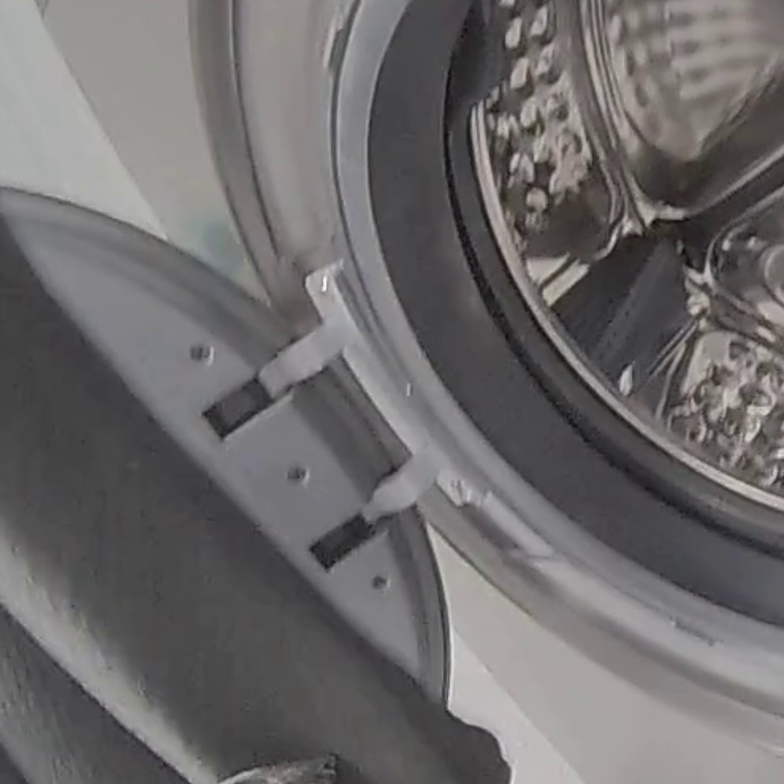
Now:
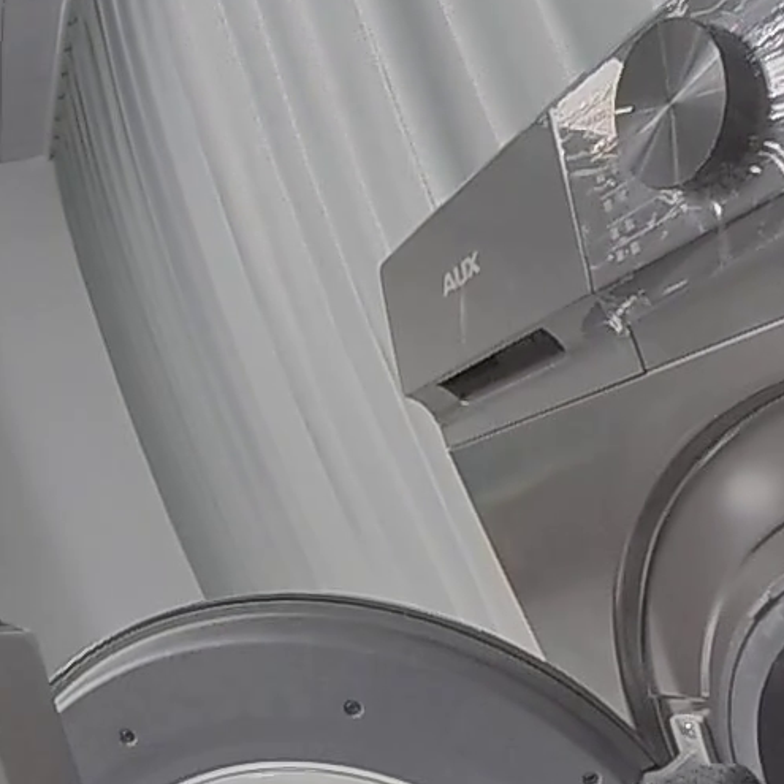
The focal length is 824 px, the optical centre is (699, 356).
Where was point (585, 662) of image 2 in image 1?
[200, 226]
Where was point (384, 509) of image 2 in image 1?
hidden
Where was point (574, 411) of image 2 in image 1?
out of view
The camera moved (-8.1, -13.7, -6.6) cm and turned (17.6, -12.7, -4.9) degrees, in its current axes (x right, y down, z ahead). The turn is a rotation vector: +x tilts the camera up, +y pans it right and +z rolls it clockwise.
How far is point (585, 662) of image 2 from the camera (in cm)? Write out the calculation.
Same point in image 1: (200, 226)
Lens distortion: too large to triangulate
Estimated depth ≈ 47.9 cm
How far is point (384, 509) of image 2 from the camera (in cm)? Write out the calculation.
Same point in image 1: hidden, so can't triangulate
Estimated depth ≈ 179.3 cm
